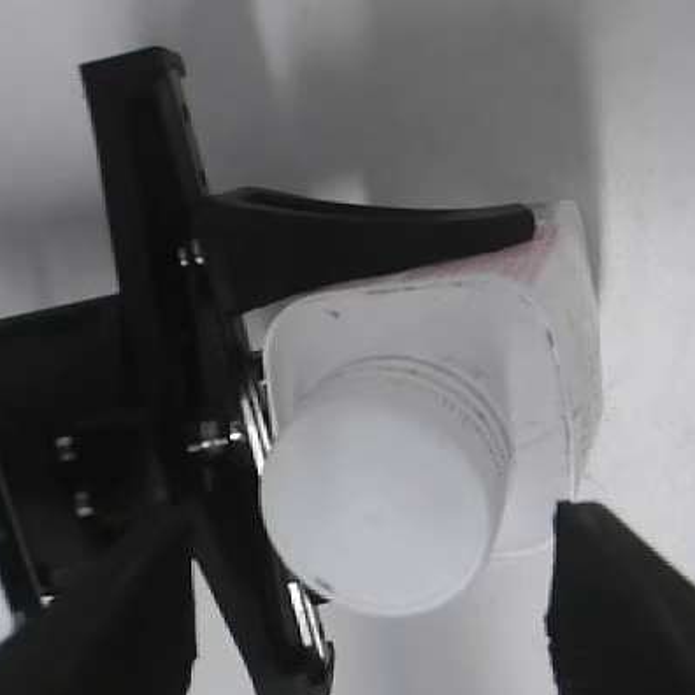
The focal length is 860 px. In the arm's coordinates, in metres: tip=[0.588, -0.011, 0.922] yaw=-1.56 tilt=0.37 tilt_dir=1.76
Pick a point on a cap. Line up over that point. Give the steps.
Cap: at (374, 499)
Where the gripper would land: (418, 486)
Gap right in the picture ≈ -0.007 m
Gap up in the picture ≈ -0.004 m
Picture right, in the arm's axes = (cos(yaw), sin(yaw)) = (cos(-1.56), sin(-1.56)) = (0.011, -1.000)
Picture up, in the arm's axes = (-sin(yaw), cos(yaw)) = (1.000, 0.011)
Move = gap right · picture right + gap up · picture up = -0.007 · (0.011, -1.000) + (-0.004) · (1.000, 0.011) = (-0.004, 0.007) m
Goal = tip + move = (0.588, -0.011) + (-0.004, 0.007) = (0.584, -0.004) m
Length of the move = √((-0.004)² + 0.007²) = 0.008 m
Lined up before moving (within 0.02 m)? 0.008 < 0.02, so yes
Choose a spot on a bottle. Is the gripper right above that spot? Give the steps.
Bottle: at (525, 360)
Where the gripper would land: (418, 486)
Gap right in the picture ≈ 0.010 m
Gap up in the picture ≈ 0.009 m
Picture right, in the arm's axes = (cos(yaw), sin(yaw)) = (cos(-1.56), sin(-1.56)) = (0.011, -1.000)
Picture up, in the arm's axes = (-sin(yaw), cos(yaw)) = (1.000, 0.011)
Move = gap right · picture right + gap up · picture up = 0.010 · (0.011, -1.000) + 0.009 · (1.000, 0.011) = (0.009, -0.010) m
Goal = tip + move = (0.588, -0.011) + (0.009, -0.010) = (0.597, -0.021) m
Length of the move = √(0.009² + (-0.010)²) = 0.013 m
Lined up (within 0.02 m)? 0.013 < 0.02, so yes
